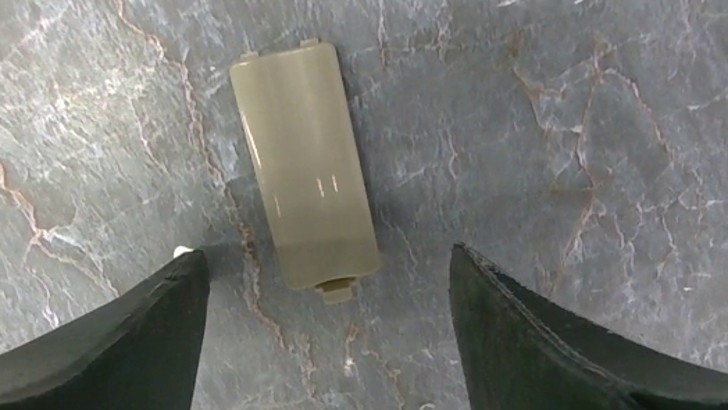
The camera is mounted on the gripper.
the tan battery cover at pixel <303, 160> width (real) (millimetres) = 25
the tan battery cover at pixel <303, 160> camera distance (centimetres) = 13.8
